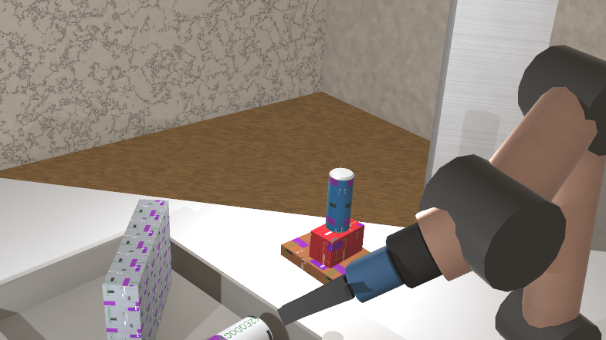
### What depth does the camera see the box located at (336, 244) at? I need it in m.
1.49 meters

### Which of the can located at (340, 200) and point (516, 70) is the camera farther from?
Point (516, 70)

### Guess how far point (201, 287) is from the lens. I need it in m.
1.45 meters

